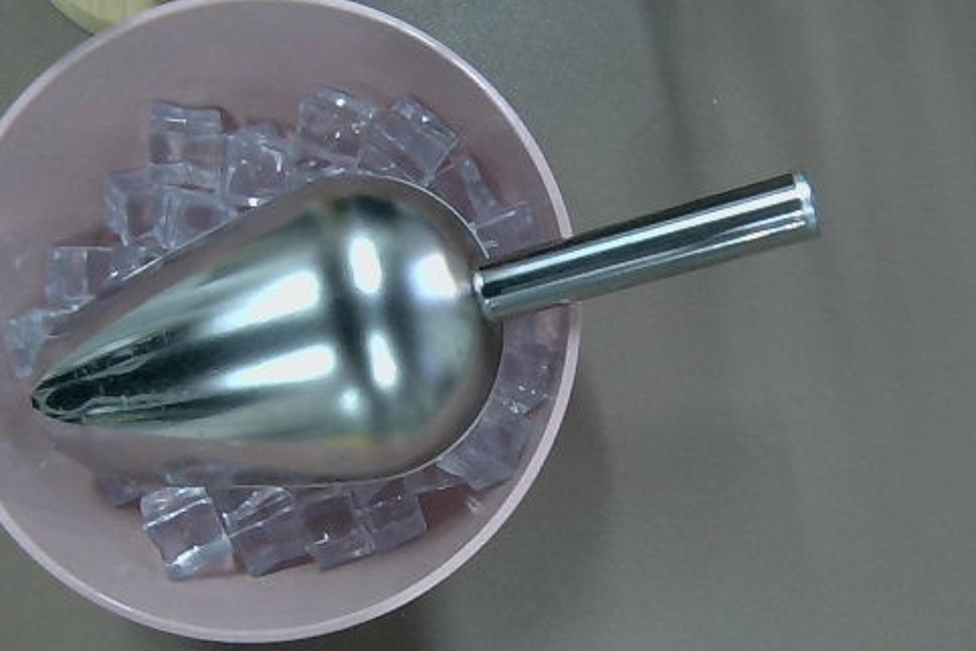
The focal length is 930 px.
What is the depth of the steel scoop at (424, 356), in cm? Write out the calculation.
Physical span: about 8.2 cm
Opposite edges: (420, 191), (427, 463)
Span in pixels = sqrt((427 - 420)^2 + (463 - 191)^2) = 272 px
Distance = focal length * physical span / span in pixels = 930 * 8.2 / 272 = 28.0 cm
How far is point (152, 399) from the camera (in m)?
0.286
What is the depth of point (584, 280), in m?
0.261
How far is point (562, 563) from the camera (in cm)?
37.2
